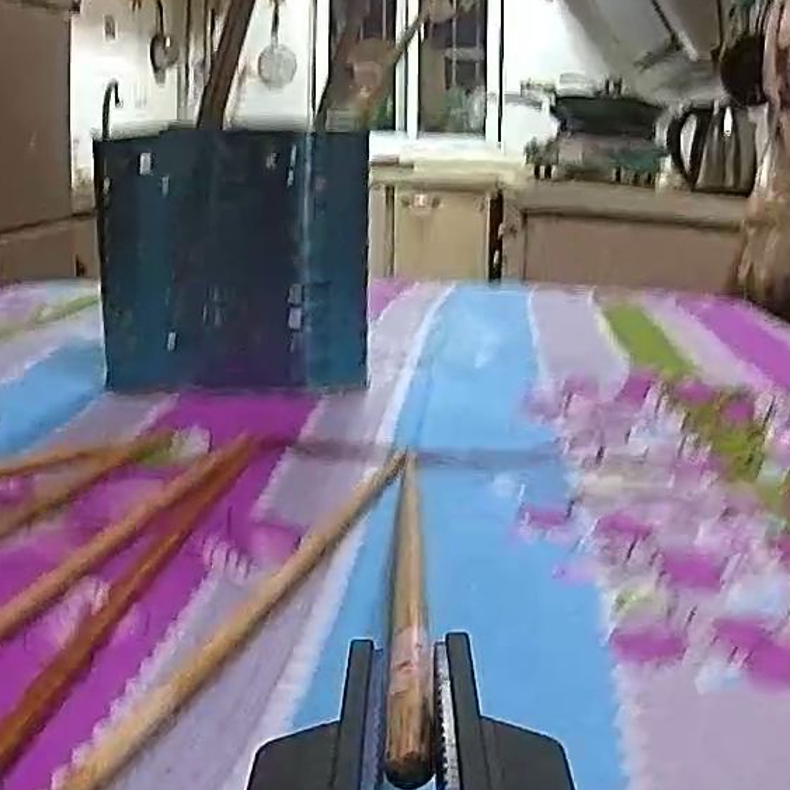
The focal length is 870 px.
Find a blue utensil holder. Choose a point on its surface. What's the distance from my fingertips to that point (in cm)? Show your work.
Where the fingertips would meet: at (407, 673), depth ≈ 12.9 cm
Blue utensil holder: at (230, 236), depth ≈ 41.5 cm
Forward = object depth - fingertip depth = 41.5 - 12.9 = 28.6 cm
Right of the fingertips ≈ -8.5 cm
Down from the fingertips ≈ -13.5 cm
Total distance = √(forward² + right² + down²) = √(28.6² + (-8.5)² + (-13.5)²) = 32.7 cm
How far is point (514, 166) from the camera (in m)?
3.06
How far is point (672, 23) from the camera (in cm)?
198.8
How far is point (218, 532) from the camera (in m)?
0.28
